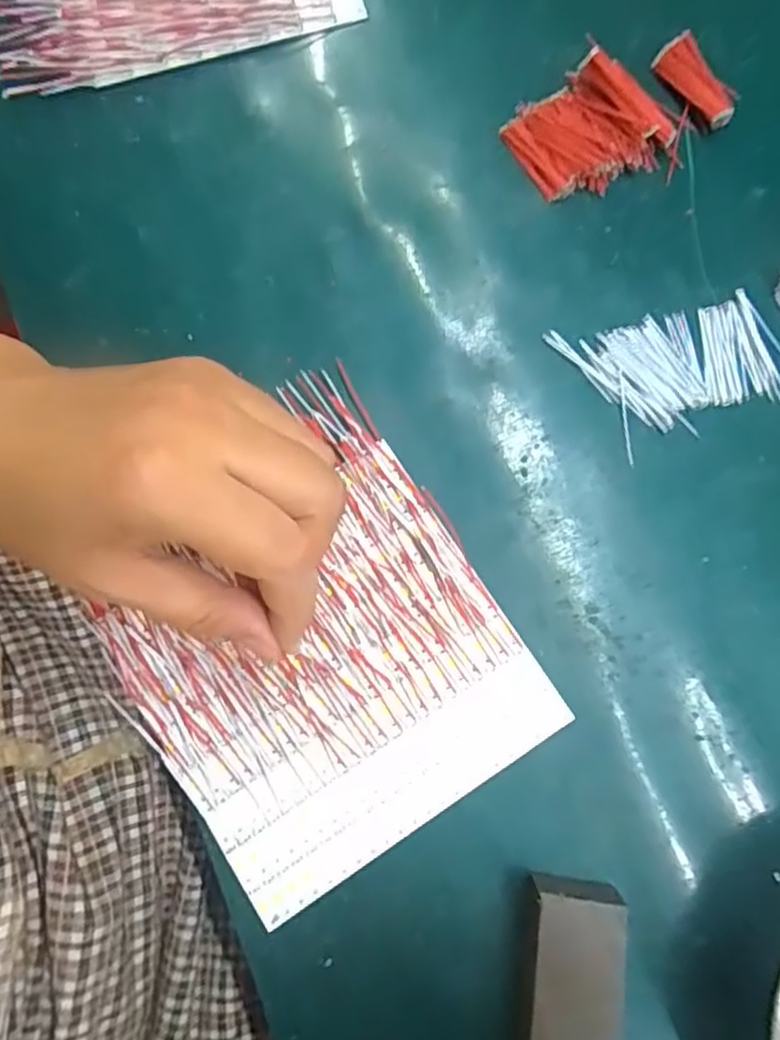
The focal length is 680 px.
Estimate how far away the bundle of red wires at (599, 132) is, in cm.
31.6
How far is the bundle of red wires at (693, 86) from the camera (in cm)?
32.3
